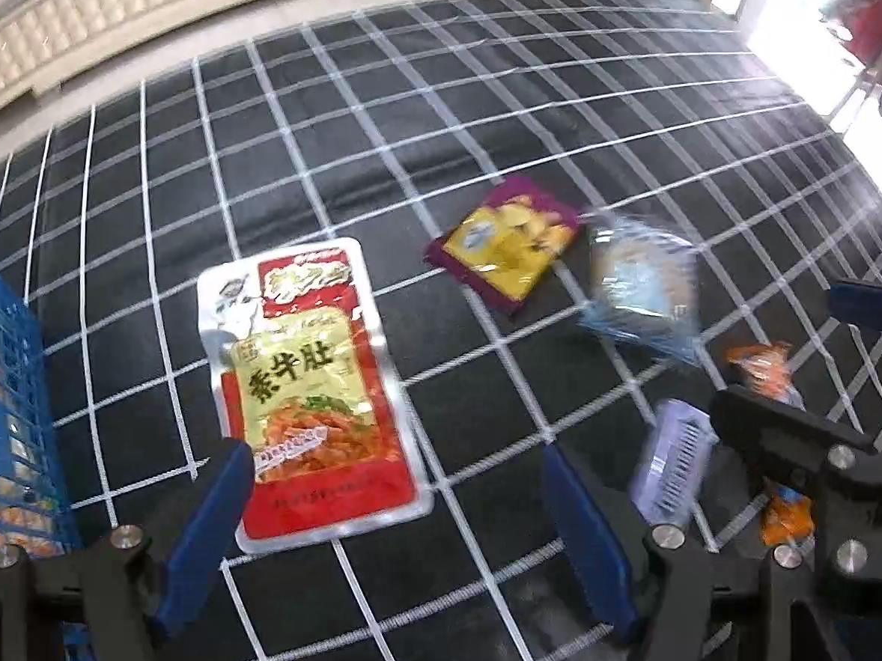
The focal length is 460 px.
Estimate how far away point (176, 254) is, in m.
0.239
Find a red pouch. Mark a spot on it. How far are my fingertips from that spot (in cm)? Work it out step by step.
Where the fingertips would meet: pixel (392, 439), depth ≈ 13.1 cm
Red pouch: pixel (313, 394), depth ≈ 19.4 cm
Ahead = object depth − fingertip depth = 19.4 − 13.1 = 6.3 cm
Right of the fingertips ≈ -3.4 cm
Down from the fingertips ≈ -0.3 cm
Distance = √(ahead² + right² + down²) = √(6.3² + (-3.4)² + (-0.3)²) = 7.2 cm
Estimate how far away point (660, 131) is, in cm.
28.1
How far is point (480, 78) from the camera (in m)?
0.303
